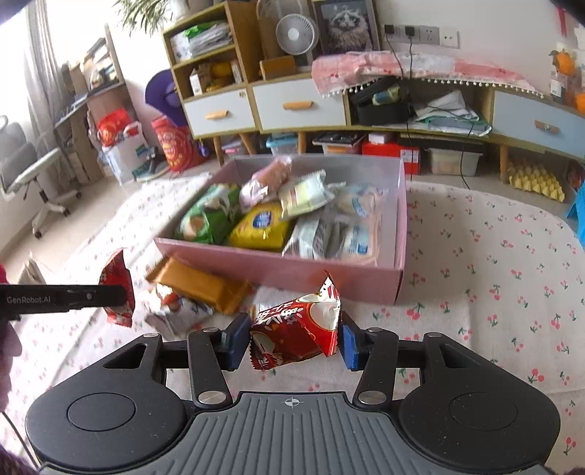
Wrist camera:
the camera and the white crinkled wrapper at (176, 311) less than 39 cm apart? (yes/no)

yes

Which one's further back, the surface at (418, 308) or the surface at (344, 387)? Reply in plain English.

Given the surface at (418, 308) and the surface at (344, 387), the farther one from the lens is the surface at (418, 308).

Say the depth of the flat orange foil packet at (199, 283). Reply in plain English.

From where the picture was taken, the flat orange foil packet at (199, 283) is about 25.4 cm away.

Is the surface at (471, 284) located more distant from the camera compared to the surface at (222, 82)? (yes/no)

no

